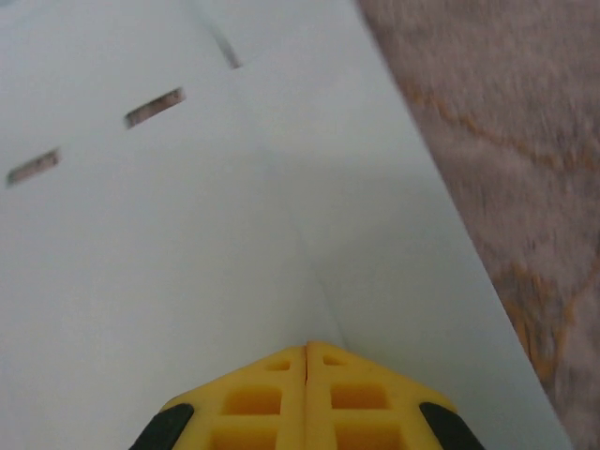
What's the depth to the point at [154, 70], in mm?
108 mm

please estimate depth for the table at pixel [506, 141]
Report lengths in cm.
9.6 cm

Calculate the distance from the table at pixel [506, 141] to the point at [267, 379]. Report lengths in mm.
84 mm

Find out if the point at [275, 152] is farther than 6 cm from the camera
yes

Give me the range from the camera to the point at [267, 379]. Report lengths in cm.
7.3 cm

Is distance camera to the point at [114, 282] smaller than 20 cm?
yes

